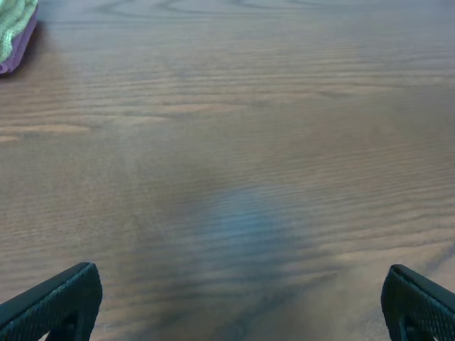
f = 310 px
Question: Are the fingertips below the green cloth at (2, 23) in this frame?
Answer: yes

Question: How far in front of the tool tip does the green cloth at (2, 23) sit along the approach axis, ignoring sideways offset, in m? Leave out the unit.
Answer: 0.272

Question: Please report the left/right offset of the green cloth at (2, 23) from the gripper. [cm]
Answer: left 24.1

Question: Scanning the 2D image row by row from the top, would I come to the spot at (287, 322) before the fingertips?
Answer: no

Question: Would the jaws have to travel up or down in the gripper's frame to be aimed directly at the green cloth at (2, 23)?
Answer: up

